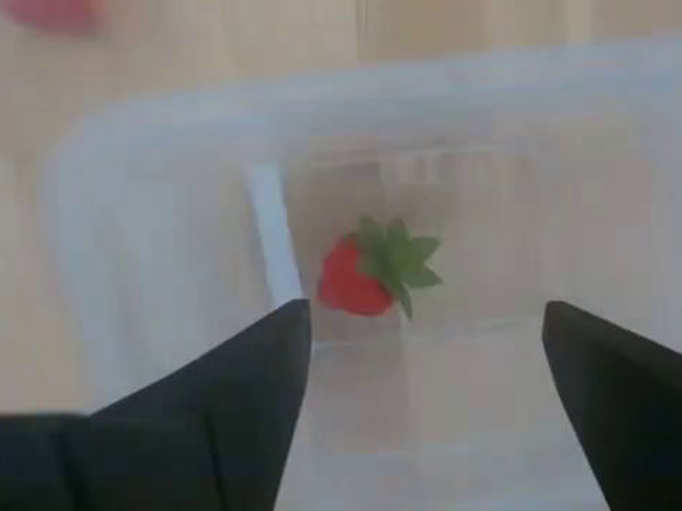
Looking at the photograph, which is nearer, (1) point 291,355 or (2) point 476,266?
(1) point 291,355

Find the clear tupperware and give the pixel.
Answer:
(492, 263)

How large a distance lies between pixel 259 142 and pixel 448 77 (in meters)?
0.083

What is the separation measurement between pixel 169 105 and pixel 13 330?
0.115 meters

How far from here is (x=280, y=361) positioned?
0.090m

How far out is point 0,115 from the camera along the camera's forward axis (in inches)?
7.16

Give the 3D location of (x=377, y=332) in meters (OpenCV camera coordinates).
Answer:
(0.017, 0.035, 0.210)

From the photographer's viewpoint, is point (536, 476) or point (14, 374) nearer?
point (14, 374)

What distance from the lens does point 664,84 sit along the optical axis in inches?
7.58

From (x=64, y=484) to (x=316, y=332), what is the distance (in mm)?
171

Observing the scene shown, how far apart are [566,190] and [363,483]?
17.2 centimetres

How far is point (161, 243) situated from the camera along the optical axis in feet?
0.646

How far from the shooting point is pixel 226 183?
0.634 feet

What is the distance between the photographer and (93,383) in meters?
0.209

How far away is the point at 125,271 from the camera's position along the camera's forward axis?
199mm

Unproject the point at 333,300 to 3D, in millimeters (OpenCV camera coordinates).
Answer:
(-3, 19, 193)

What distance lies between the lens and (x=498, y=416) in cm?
22.4

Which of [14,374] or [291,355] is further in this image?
[14,374]
